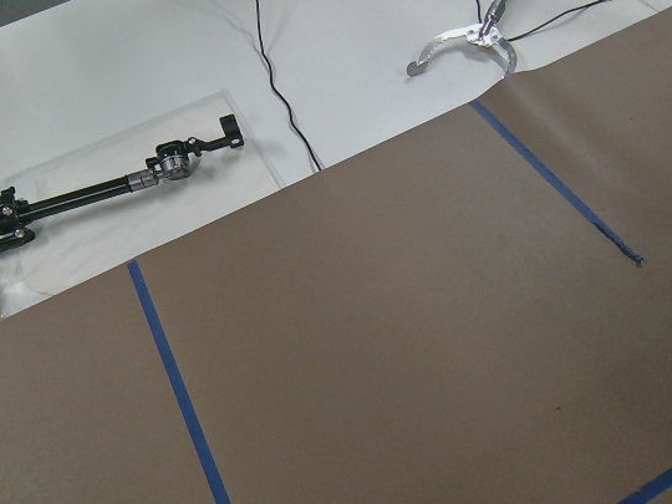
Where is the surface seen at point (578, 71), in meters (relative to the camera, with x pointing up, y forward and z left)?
(0.204, 0.652, -0.274)

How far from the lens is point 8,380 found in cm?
51.7

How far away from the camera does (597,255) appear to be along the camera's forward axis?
0.520 m

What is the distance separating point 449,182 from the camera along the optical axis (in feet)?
1.923

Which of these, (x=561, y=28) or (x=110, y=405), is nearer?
(x=110, y=405)

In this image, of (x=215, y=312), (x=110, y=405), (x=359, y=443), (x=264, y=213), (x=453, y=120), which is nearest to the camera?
(x=359, y=443)

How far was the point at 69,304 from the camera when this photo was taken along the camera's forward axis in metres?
0.554

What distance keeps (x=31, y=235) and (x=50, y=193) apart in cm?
7.4

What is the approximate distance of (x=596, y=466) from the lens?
1.386ft

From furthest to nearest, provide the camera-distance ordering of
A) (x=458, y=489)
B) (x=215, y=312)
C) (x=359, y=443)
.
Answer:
(x=215, y=312), (x=359, y=443), (x=458, y=489)

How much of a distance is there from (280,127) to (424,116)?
19.8cm

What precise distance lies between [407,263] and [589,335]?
168mm

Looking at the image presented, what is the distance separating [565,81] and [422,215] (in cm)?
24.5

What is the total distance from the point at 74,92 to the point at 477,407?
2.509 feet

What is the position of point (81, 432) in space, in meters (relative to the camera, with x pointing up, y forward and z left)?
(-0.150, 0.483, 0.212)

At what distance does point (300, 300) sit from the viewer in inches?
20.85

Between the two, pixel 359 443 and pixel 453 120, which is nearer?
pixel 359 443

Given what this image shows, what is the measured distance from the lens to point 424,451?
1.453 feet

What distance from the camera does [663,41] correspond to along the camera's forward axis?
665 millimetres

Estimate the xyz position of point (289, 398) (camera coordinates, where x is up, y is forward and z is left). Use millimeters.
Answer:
(-122, 479, 39)

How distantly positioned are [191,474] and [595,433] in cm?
31.4

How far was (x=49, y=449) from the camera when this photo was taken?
0.478 metres

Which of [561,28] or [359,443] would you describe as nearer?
[359,443]
